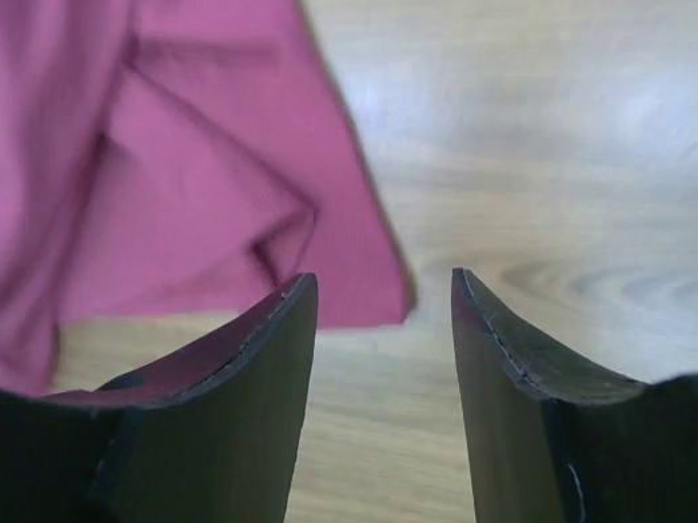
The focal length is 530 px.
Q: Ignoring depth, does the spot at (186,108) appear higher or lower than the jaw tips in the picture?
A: The spot at (186,108) is higher in the picture.
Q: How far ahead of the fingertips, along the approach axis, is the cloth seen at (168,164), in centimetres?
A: Depth-wise, along the approach, the cloth seen at (168,164) lies in front of the fingers by 10.8 centimetres.
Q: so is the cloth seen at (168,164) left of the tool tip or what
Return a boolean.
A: True
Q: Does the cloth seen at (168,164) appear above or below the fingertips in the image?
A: In the image, the cloth seen at (168,164) is above the fingertips.
